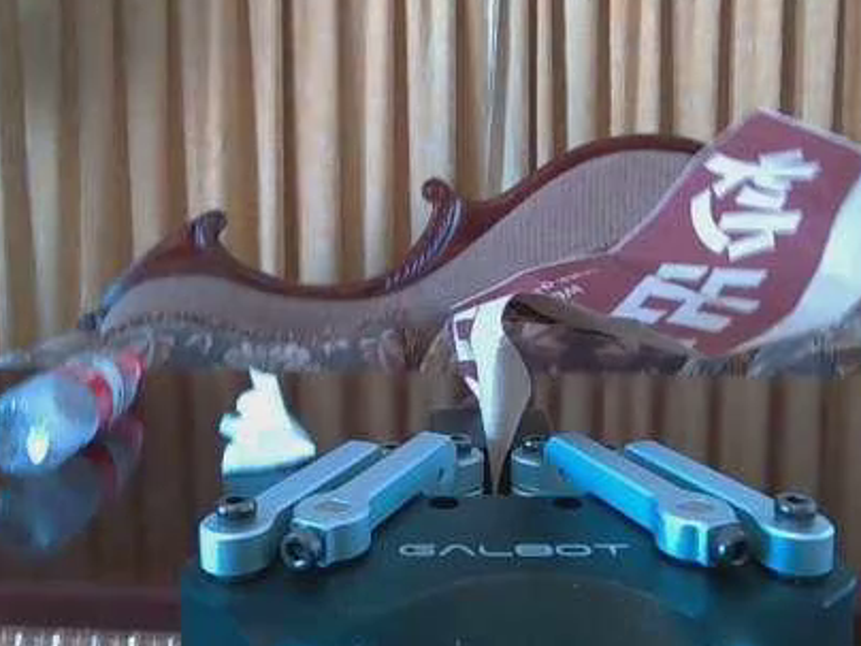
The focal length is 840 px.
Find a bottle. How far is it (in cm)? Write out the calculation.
Pixel: (43, 418)
Opposite edges: (47, 371), (86, 442)
Span in the image = sqrt((86 - 47)**2 + (442 - 371)**2) = 81 px
Physical span ~ 6.1 cm
Distance from the camera = focal length * physical span / span in the image = 840 * 6.1 / 81 = 63.3 cm
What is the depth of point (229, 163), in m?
2.609
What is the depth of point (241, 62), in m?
2.588
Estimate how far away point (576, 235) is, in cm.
195.4
